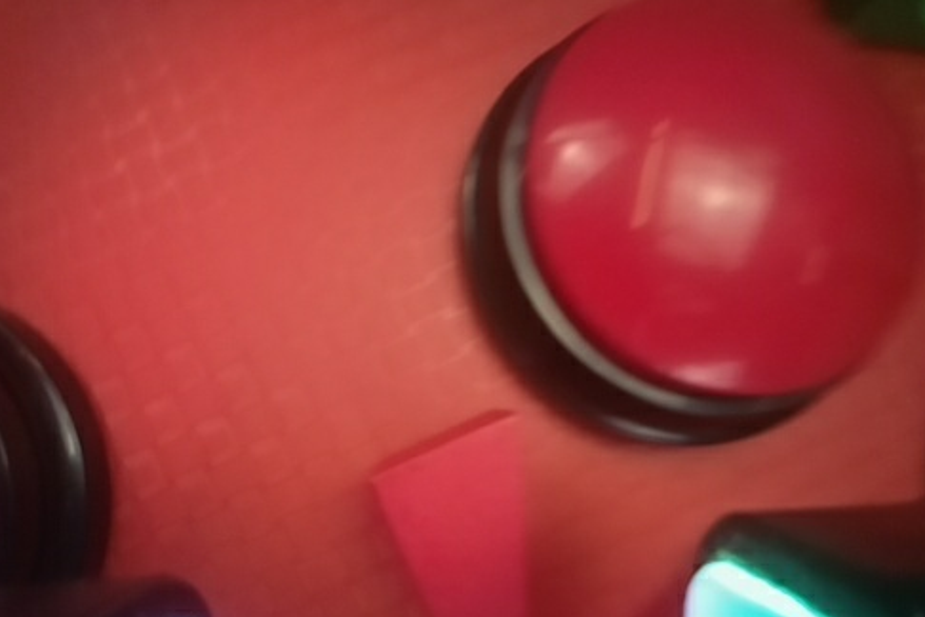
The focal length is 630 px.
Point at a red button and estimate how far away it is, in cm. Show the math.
Position in the image: (720, 189)
Opposite edges: (522, 195), (916, 195)
Span in pixels = 916 - 522 = 394 px
True span: about 6.7 cm
Distance = focal length * true span / span in pixels = 630 * 6.7 / 394 = 10.7 cm
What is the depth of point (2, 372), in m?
0.107
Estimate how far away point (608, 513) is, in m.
0.128
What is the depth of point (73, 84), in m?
0.126
